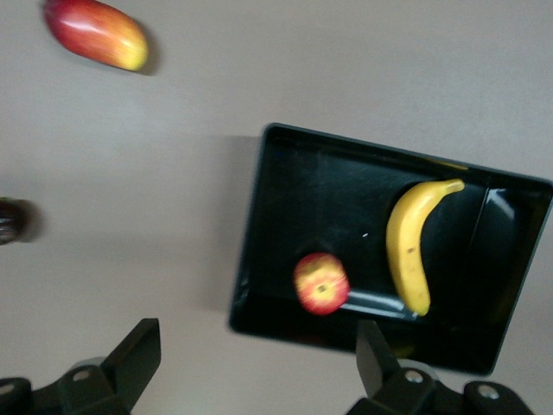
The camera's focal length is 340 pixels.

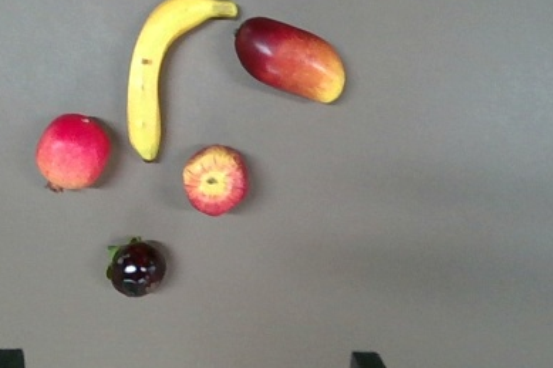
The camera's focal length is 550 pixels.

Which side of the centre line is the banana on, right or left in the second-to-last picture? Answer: right
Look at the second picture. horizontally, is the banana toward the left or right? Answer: left
